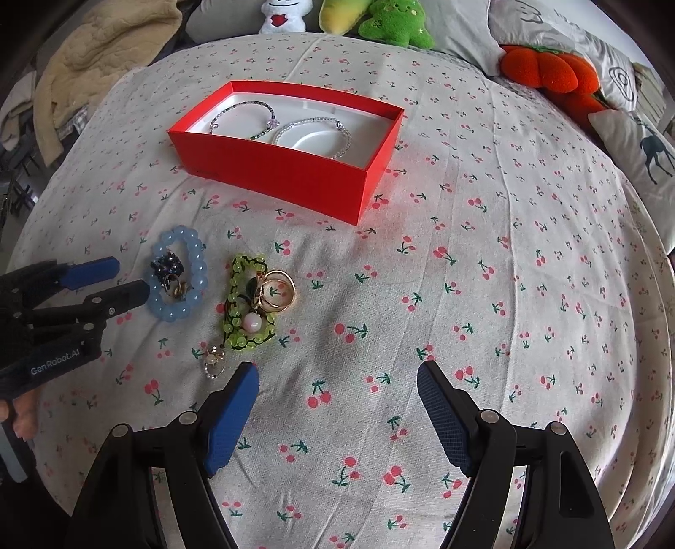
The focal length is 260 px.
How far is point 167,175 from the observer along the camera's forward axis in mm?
192

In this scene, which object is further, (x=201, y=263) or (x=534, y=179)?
(x=534, y=179)

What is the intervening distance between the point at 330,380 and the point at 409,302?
6.8 centimetres

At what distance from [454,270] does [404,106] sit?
0.227 metres

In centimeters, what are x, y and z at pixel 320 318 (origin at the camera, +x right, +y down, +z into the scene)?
(-1.1, 1.2, 15.3)

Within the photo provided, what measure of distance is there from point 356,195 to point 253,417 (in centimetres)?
14.4

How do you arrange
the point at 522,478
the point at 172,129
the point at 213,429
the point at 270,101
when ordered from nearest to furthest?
the point at 213,429 < the point at 522,478 < the point at 172,129 < the point at 270,101

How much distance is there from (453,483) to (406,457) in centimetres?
3.7

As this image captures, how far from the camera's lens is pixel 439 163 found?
209 mm

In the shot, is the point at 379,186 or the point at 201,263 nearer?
the point at 201,263

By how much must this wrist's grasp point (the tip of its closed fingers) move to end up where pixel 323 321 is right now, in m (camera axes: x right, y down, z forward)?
(-0.010, -0.022, 0.023)

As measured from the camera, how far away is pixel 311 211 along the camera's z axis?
185mm

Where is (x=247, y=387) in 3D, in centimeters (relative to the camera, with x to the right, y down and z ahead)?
(-3.7, 3.6, 9.7)

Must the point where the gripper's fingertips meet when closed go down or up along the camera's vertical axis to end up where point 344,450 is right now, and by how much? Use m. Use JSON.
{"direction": "down", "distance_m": 0.045}

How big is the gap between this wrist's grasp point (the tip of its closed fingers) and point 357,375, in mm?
16

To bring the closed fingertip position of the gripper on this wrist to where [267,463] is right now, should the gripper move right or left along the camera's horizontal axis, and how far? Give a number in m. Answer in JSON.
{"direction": "left", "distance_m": 0.039}

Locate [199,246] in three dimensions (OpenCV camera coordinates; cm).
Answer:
(-10.1, -3.7, 16.7)

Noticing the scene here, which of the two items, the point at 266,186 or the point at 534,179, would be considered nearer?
the point at 266,186

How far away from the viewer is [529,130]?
24.9 cm

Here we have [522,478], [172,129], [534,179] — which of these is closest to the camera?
[522,478]

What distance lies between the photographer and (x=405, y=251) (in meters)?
0.173

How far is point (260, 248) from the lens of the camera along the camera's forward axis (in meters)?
0.168

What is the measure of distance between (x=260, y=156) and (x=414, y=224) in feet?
0.400

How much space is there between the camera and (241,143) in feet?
0.470

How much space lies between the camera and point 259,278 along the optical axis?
5.81 inches

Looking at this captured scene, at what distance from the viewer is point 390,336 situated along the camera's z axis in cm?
14.9

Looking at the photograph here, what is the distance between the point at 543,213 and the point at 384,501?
0.297 metres
